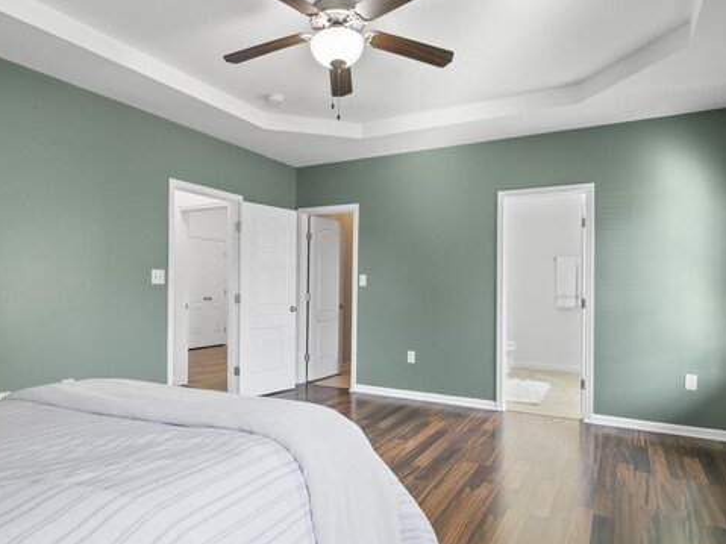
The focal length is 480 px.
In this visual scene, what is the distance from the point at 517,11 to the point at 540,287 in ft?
15.0

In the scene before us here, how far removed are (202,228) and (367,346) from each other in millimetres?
4346

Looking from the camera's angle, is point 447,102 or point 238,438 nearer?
point 238,438

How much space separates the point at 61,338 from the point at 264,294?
77.6 inches

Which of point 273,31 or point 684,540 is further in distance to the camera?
point 273,31

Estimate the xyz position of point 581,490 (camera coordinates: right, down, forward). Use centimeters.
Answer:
(126, 126, 271)

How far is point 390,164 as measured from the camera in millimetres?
5128

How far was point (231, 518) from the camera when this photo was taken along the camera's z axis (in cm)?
114

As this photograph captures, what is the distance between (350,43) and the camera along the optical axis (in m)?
2.41

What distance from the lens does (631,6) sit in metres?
2.64

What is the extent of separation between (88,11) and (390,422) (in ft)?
11.8

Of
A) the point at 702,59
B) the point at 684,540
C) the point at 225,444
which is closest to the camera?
the point at 225,444

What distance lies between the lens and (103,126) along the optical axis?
3.62 meters

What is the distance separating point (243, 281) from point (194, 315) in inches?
140

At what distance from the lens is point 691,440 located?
142 inches

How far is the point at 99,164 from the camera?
3588mm

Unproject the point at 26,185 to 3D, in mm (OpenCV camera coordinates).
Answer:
(-2196, -564, 3147)

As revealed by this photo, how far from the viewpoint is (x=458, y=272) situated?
4.73 meters

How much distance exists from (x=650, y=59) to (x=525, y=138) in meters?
1.48

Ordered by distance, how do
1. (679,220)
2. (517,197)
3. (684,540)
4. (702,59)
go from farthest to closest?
(517,197) → (679,220) → (702,59) → (684,540)

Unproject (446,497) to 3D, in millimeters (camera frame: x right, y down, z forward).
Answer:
(460, 1243, 2599)

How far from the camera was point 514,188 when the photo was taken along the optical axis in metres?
4.48
